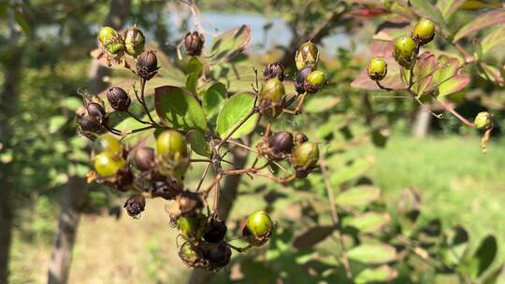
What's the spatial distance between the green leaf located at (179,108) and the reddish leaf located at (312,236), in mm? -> Just about 202 millimeters.
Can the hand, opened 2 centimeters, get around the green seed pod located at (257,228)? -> Yes
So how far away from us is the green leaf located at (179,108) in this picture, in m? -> It's about 0.262 meters away.
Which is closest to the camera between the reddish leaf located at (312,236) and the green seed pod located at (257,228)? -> The green seed pod is nearer.
